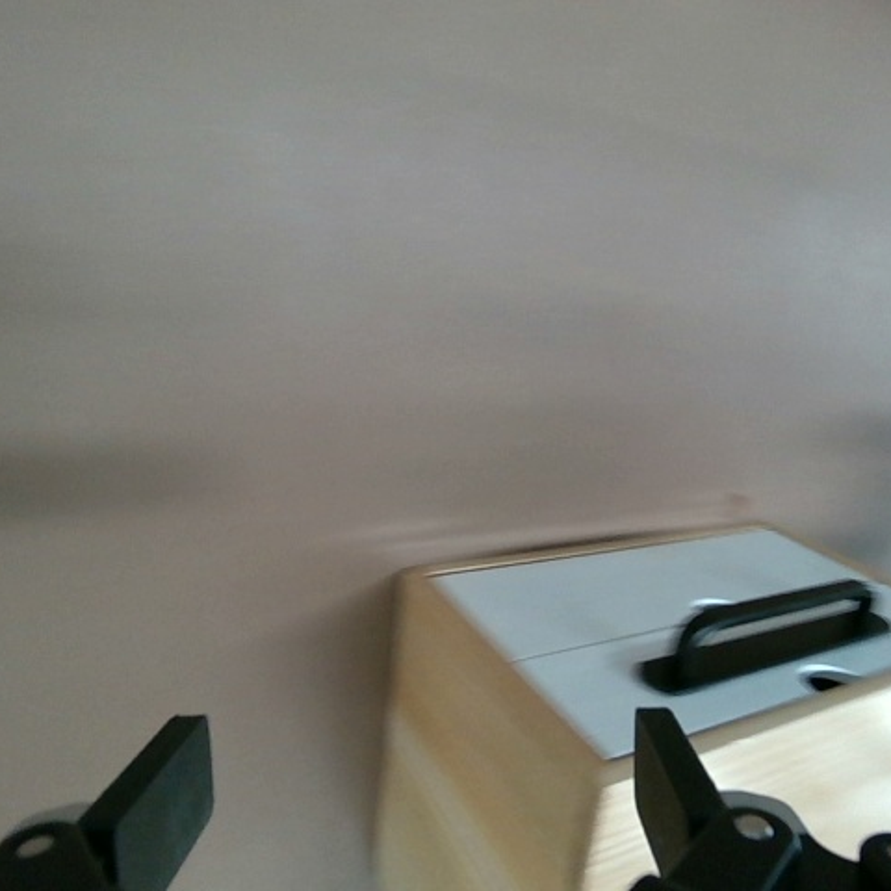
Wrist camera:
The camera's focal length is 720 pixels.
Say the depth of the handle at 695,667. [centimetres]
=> 36.3 centimetres.
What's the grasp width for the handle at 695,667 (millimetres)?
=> 38 millimetres.
